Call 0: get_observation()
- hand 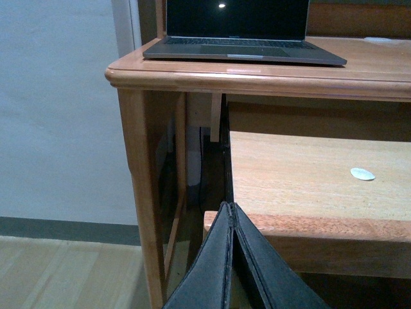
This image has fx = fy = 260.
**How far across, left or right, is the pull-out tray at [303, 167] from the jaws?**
10.4 cm to the right

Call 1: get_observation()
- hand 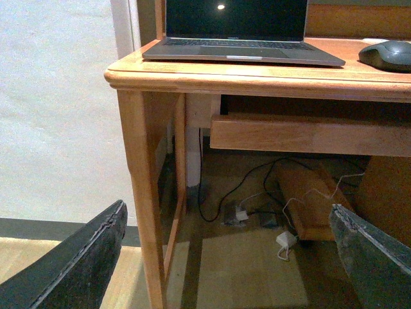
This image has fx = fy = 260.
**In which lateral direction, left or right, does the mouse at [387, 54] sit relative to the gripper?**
Right

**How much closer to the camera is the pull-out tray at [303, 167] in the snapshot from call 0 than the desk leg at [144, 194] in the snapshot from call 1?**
15.0 cm

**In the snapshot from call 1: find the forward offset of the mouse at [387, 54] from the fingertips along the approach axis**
31.4 cm

